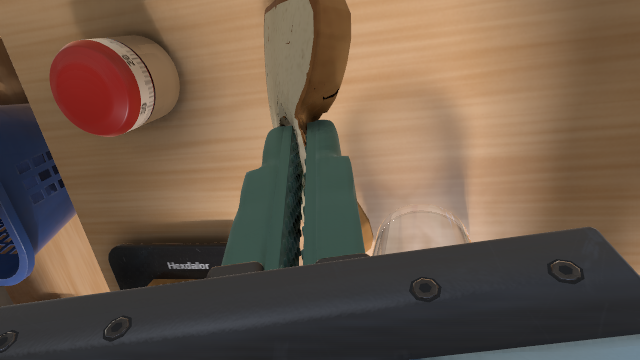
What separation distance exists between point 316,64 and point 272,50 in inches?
1.94

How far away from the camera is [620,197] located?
0.844 feet

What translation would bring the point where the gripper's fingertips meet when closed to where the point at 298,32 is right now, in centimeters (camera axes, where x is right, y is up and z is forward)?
(-0.2, 3.8, -1.7)

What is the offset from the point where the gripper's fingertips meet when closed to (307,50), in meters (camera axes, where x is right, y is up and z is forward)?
(0.002, 0.030, -0.023)

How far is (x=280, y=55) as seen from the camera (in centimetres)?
15.0

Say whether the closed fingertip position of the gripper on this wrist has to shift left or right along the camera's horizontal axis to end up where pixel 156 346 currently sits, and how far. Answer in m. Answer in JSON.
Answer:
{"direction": "left", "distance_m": 0.019}

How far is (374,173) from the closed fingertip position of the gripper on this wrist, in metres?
0.143

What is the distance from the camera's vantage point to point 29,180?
1.031m

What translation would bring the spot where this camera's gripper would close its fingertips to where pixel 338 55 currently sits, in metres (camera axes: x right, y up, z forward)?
(0.012, 0.028, -0.024)

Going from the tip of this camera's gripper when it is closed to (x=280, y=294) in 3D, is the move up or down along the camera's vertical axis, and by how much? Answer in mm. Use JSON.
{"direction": "down", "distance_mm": 33}

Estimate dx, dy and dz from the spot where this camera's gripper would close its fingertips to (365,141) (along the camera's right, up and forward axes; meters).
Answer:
(0.039, 0.014, 0.126)

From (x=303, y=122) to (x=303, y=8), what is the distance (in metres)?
0.040

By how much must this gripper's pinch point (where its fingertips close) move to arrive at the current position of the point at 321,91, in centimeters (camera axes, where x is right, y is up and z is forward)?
(0.7, 1.7, -1.9)

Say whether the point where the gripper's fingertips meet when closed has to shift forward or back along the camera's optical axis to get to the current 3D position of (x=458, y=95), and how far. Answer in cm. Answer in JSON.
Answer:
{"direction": "forward", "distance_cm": 10.1}

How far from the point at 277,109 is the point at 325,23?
0.044 meters

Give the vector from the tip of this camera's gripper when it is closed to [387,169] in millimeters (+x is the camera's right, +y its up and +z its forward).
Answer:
(56, -6, 131)

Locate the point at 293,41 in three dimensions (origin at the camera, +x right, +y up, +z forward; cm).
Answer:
(-1.0, 5.0, 13.8)

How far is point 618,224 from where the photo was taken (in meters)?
0.265

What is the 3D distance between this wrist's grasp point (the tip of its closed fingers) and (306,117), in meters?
0.013

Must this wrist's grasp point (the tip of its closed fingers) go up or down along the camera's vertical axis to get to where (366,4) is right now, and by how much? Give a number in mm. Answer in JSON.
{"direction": "up", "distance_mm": 97}
